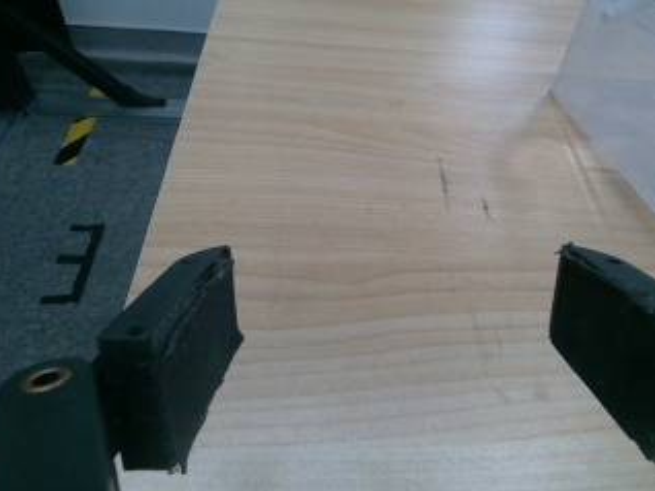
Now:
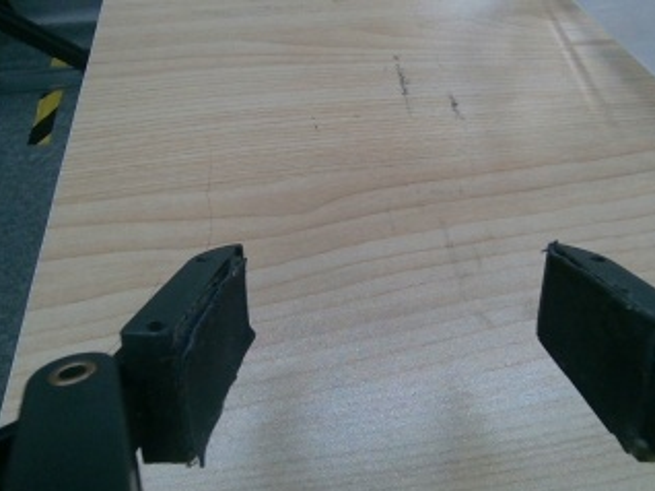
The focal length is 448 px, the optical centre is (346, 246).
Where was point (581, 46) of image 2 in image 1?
[592, 172]
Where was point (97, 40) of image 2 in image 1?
[189, 107]
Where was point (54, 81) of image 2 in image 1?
[89, 109]
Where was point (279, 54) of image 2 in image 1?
[341, 142]
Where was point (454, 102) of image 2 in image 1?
[485, 205]
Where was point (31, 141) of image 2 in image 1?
[57, 161]
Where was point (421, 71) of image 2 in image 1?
[459, 174]
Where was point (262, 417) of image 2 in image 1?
[314, 455]
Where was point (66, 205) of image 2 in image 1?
[155, 248]
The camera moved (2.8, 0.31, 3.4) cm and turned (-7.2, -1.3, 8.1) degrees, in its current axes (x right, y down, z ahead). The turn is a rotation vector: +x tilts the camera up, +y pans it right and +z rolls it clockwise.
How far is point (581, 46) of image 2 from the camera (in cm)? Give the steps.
In image 1: (592, 172)
Lens distortion: small
Corrected for the turn = (592, 172) rotated by (7.2, 1.3, -8.1) degrees = (597, 75)
Disparity in y = 75 − 46 = 29 px
Pixels from centre = 75 − 246 = -171 px
Depth = (focal length × move down − pixels from centre × move ahead) / disparity = (448 × 0.31 − (-171) × 3.4) / 29 = (138.88 − (-581.4)) / 29 = 720.28 / 29 = 24.8 cm
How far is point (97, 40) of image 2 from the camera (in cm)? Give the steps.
In image 1: (189, 107)
Lens distortion: small
Corrected for the turn = (189, 107) rotated by (7.2, 1.3, -8.1) degrees = (171, 68)
Disparity in x = 171 − 97 = 74 px
Pixels from centre = 171 − 346 = -175 px
Depth = (focal length × move right − pixels from centre × move ahead) / disparity = (448 × 2.8 − (-175) × 3.4) / 74 = (1254.4 − (-595)) / 74 = 1849.4 / 74 = 25.0 cm
